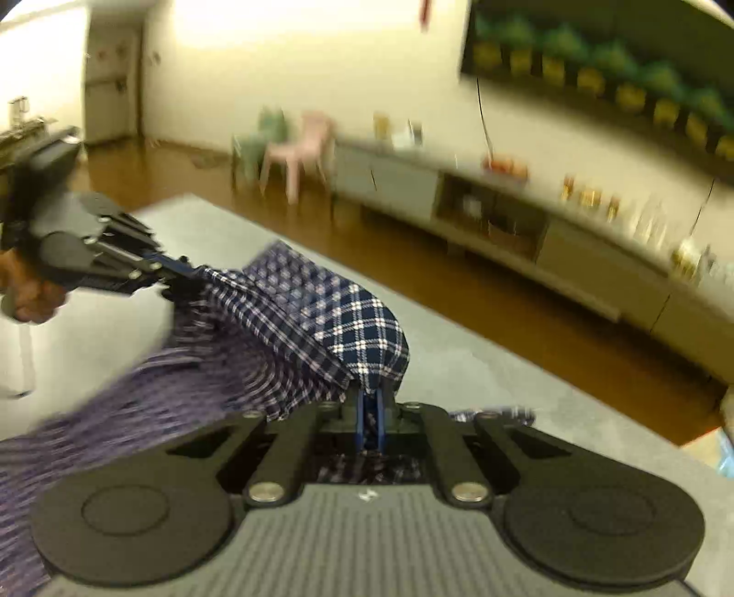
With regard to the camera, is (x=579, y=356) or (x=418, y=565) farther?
(x=579, y=356)

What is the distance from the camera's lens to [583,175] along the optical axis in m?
1.259

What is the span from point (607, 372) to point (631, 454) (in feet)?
3.471

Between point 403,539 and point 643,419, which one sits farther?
point 643,419

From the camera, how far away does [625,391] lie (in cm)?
99.5

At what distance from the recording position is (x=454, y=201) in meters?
1.595

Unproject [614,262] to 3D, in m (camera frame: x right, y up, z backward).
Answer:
(0.976, 0.218, -1.081)

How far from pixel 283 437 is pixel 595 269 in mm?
1452

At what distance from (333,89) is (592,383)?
2.207 meters

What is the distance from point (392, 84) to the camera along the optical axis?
5.442 feet

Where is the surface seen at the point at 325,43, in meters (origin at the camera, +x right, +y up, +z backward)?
(-0.271, 1.825, -1.743)

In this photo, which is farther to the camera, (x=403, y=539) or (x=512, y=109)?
(x=512, y=109)

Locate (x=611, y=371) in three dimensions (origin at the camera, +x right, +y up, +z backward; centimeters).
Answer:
(93.8, -20.5, -105.7)

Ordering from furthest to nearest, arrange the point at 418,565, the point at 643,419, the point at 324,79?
the point at 324,79 > the point at 643,419 > the point at 418,565

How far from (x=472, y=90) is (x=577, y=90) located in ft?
1.804

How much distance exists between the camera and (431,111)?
63.40 inches

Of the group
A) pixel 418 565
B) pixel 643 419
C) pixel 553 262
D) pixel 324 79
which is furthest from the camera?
pixel 324 79

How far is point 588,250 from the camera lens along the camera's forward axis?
114.1cm

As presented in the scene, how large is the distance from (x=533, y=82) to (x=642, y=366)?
1.358 meters

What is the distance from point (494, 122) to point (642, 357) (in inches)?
51.31

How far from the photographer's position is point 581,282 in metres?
1.222

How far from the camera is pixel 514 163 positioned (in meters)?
1.412

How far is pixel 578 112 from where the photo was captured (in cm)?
113.0
